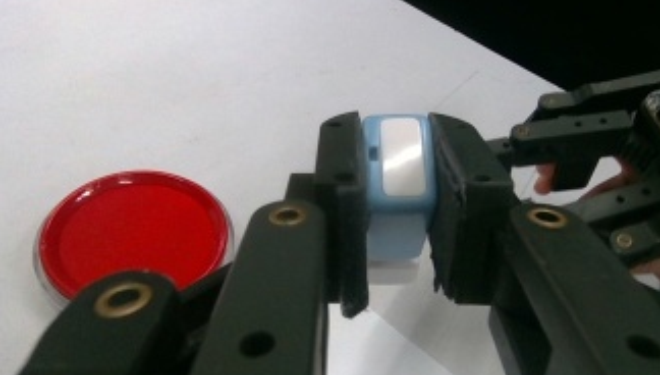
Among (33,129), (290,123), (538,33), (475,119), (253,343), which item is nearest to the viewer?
(253,343)

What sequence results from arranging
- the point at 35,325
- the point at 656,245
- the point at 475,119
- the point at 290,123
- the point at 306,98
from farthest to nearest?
the point at 475,119 → the point at 306,98 → the point at 290,123 → the point at 35,325 → the point at 656,245

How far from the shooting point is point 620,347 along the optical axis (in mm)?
49

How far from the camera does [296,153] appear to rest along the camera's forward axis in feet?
0.917

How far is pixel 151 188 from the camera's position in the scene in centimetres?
22.0

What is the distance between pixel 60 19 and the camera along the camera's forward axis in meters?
0.309

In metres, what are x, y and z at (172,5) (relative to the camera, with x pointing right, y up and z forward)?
(-0.123, 0.143, 0.358)

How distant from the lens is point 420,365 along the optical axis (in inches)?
7.95

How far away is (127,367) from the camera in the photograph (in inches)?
2.02

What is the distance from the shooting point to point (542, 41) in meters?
0.721

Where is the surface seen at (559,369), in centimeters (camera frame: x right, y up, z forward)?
(3.1, -2.5, 5.7)

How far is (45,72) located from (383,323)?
0.243 meters

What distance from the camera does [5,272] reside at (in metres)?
0.190

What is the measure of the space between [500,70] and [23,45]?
1.269 feet

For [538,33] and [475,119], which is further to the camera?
[538,33]

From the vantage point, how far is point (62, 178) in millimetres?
227

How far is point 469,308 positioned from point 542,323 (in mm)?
178

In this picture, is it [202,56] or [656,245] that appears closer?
[656,245]

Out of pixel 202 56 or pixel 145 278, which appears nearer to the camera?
pixel 145 278

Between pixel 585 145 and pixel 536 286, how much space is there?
0.475ft

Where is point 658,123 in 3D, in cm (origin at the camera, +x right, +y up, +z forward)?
(12.8, 2.5, 16.3)

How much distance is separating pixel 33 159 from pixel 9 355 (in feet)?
0.331

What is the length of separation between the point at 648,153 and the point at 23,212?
0.894ft
